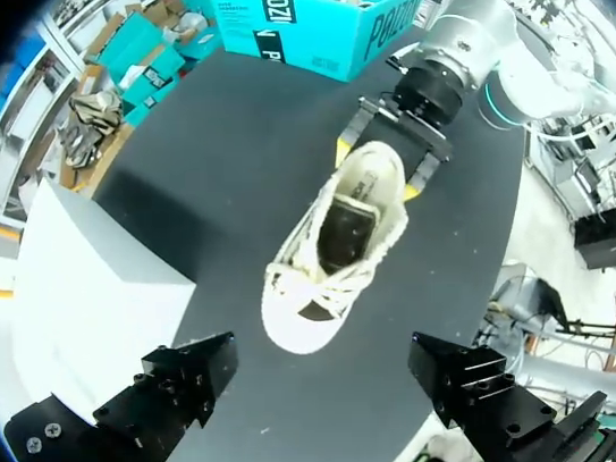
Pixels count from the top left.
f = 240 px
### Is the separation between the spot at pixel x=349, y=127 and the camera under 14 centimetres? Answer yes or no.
No.

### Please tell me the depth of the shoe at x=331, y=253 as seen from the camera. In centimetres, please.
23.1 centimetres.

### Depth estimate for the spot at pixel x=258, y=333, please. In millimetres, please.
270 millimetres.

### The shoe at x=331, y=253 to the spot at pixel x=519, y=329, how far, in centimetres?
97.5 centimetres.

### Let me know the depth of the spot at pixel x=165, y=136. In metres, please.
0.338 metres.

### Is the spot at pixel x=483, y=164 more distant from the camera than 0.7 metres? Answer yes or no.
No.

